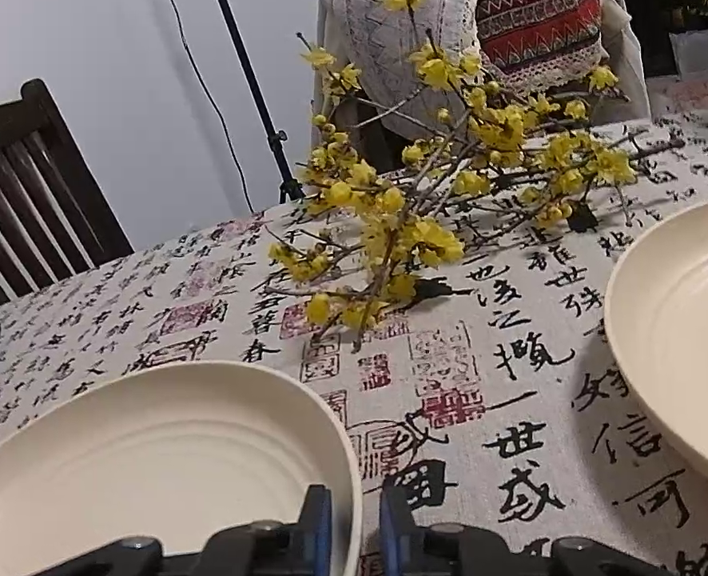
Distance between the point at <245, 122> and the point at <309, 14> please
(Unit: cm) 36 cm
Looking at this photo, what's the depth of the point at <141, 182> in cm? 131 cm
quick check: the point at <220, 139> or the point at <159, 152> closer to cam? the point at <159, 152>
